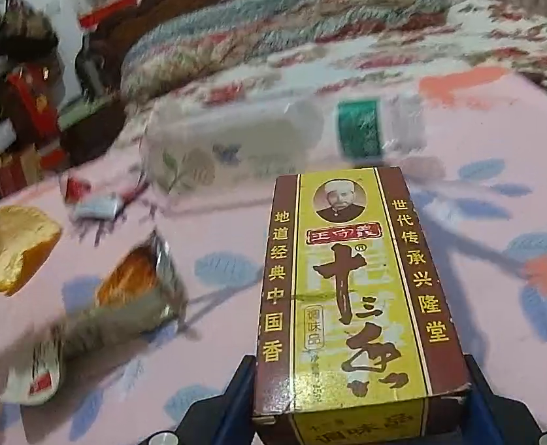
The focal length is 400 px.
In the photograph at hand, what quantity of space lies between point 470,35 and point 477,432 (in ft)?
4.323

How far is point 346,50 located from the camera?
117.5cm

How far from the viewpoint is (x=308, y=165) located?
0.263 m

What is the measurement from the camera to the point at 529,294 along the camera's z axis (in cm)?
14.6

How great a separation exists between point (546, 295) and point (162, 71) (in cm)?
144.8

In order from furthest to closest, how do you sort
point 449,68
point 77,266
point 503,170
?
point 449,68
point 77,266
point 503,170

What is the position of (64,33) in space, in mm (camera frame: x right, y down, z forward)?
(-1304, -1142, 1994)

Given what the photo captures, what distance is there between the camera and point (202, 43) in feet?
5.172

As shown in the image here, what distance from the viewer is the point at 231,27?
1.771m

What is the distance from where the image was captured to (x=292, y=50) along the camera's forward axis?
4.499 feet

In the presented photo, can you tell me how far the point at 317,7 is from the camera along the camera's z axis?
5.267 ft

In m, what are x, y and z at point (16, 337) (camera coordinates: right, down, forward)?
(-0.182, 0.070, 0.229)

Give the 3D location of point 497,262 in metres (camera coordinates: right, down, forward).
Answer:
(0.105, 0.017, 0.168)

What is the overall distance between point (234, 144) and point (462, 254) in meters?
0.161

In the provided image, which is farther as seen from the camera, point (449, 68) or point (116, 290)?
point (449, 68)

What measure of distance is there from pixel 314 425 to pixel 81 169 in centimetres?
57.5

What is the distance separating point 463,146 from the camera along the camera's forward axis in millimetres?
280

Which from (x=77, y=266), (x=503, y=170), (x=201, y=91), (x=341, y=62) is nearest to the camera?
(x=503, y=170)

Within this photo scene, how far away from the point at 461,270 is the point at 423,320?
0.250 ft

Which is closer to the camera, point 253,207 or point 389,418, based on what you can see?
point 389,418

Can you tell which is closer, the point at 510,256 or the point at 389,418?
the point at 389,418

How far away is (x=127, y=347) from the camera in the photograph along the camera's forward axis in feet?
0.630
